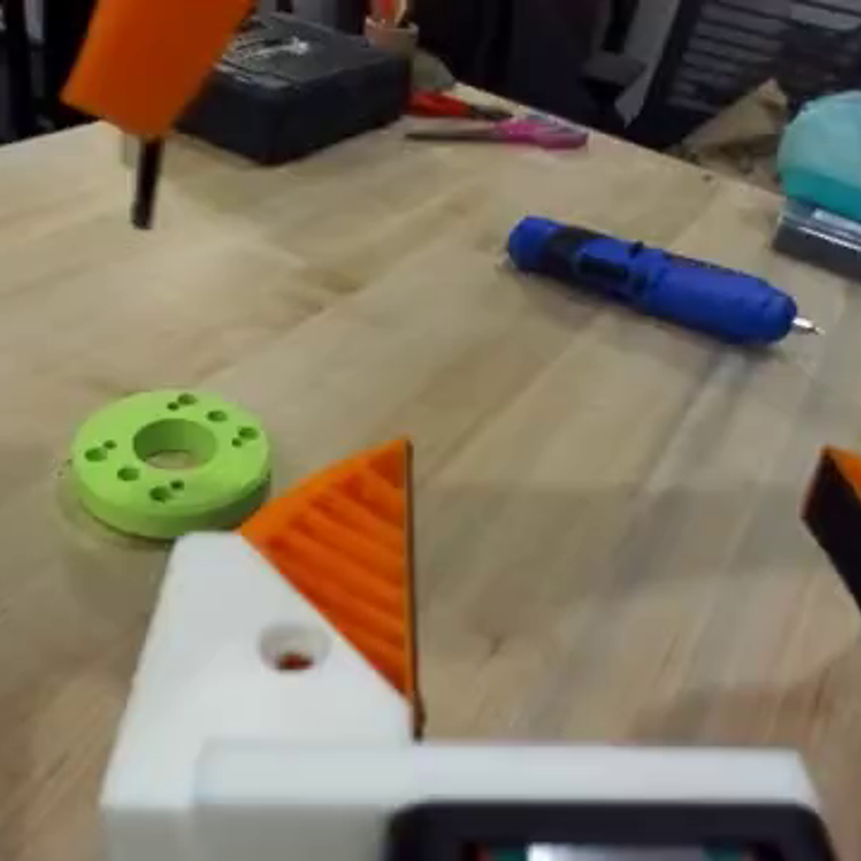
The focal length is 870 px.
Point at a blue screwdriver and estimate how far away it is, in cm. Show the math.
Position in the image: (682, 290)
Edges: (511, 241), (820, 332)
Apparent size = √((820 − 511)² + (332 − 241)²) = 322 px
True size ≈ 23.8 cm
Depth = focal length × true size / apparent size = 870 × 23.8 / 322 = 64.3 cm
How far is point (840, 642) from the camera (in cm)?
40.0
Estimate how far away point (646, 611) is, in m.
0.395
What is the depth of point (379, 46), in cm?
84.3
